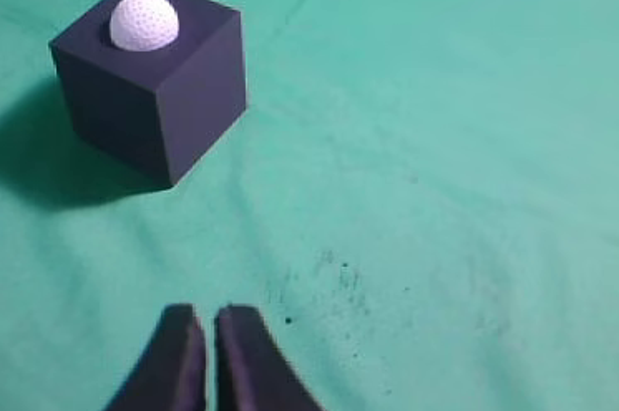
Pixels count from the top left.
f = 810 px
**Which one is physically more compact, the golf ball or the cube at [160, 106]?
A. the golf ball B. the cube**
A

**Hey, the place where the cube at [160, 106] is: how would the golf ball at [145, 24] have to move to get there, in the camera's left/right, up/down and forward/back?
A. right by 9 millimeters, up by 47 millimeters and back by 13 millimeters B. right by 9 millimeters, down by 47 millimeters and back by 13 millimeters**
B

